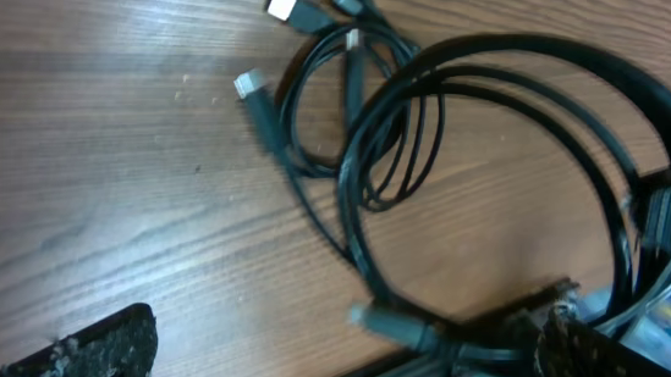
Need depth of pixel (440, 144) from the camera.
33.8 centimetres
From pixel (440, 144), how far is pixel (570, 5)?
18.1 centimetres
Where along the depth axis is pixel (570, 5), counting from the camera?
35.2 centimetres
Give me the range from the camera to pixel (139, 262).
25.1 centimetres
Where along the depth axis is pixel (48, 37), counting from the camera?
19.0 centimetres
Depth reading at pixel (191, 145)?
23.9 centimetres
